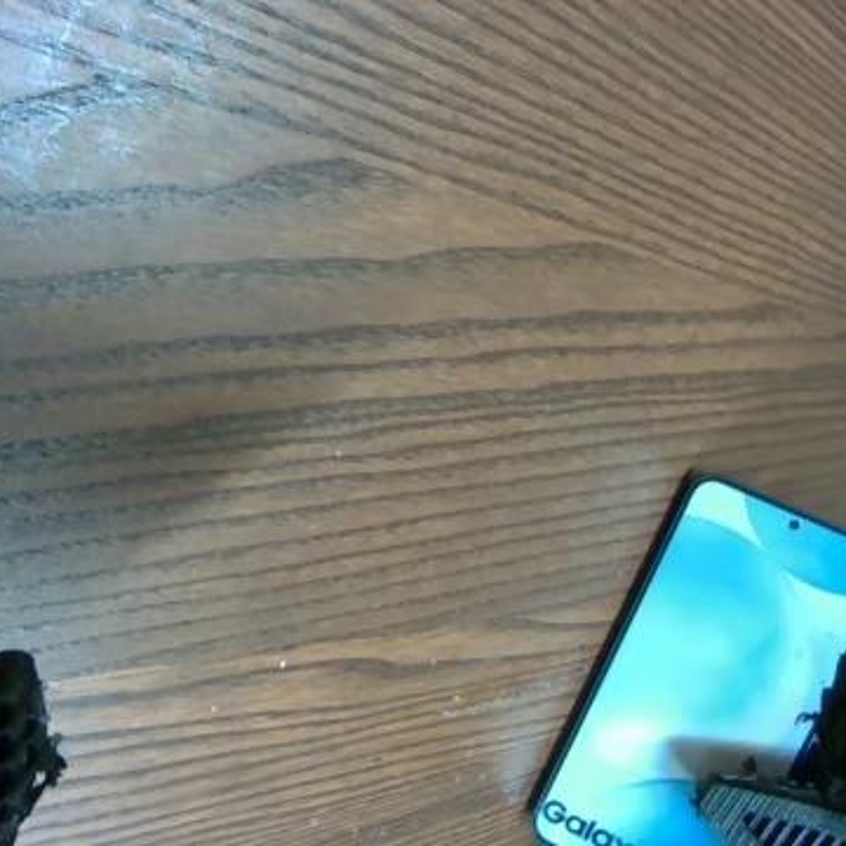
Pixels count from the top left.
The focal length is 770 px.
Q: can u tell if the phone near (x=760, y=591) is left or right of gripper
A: right
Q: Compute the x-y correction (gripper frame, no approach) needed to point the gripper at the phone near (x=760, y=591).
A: 126 millimetres to the right; 107 millimetres down
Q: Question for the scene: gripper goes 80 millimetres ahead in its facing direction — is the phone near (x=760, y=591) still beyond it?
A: yes
